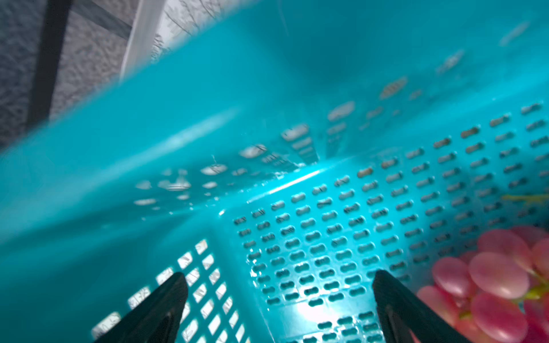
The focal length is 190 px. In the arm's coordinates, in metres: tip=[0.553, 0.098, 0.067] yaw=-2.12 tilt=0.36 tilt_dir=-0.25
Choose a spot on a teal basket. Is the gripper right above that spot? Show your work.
Teal basket: at (266, 201)
Going straight down, the gripper lands at: (284, 234)
Error right in the image ~ -0.013 m
Error up in the image ~ 0.024 m
Image right, in the arm's axes = (cos(yaw), sin(yaw)) = (cos(-2.12), sin(-2.12)) = (-0.522, -0.853)
Image up, in the arm's axes = (-sin(yaw), cos(yaw)) = (0.853, -0.522)
Move = error right * image right + error up * image up = -0.013 * (-0.522, -0.853) + 0.024 * (0.853, -0.522) = (0.027, -0.001) m
New position = tip + move = (0.553, 0.098) + (0.027, -0.001) = (0.580, 0.097) m
Length of the move = sqrt(0.027**2 + (-0.001)**2) = 0.027 m
Lined up (within 0.02 m)? 0.027 >= 0.02, so no
